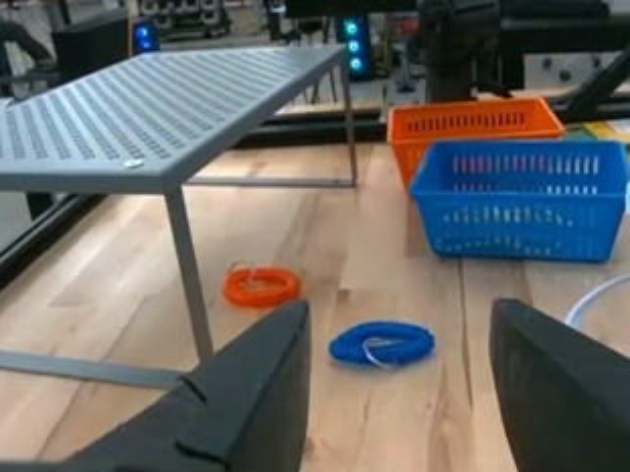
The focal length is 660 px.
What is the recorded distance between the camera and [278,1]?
1.174 meters

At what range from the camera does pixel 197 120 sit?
16.00 inches

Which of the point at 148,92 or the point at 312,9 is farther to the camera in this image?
the point at 312,9

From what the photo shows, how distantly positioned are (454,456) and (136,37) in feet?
13.895

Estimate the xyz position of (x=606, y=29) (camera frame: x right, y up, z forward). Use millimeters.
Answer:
(443, 314, 962)

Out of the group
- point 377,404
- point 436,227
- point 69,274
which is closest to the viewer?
point 377,404

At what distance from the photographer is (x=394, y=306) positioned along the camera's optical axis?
440 mm

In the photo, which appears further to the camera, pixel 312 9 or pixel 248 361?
pixel 312 9

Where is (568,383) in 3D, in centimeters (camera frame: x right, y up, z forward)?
(3.0, -1.8, 7.7)

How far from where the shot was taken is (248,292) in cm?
46.7

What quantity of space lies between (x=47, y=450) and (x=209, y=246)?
235 mm

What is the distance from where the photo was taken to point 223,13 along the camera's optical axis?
407.1 centimetres

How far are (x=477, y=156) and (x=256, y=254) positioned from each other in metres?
0.200

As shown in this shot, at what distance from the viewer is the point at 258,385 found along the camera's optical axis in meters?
0.074

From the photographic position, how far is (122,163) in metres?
0.345

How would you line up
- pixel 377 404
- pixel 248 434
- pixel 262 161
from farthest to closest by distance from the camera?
1. pixel 262 161
2. pixel 377 404
3. pixel 248 434

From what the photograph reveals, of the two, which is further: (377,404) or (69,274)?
(69,274)

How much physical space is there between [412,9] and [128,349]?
0.837 metres

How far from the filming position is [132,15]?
4047 millimetres

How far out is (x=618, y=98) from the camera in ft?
2.363

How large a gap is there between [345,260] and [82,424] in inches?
8.71

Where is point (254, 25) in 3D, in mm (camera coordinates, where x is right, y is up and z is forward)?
(-392, 1369, 4221)

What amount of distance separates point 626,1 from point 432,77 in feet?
1.755
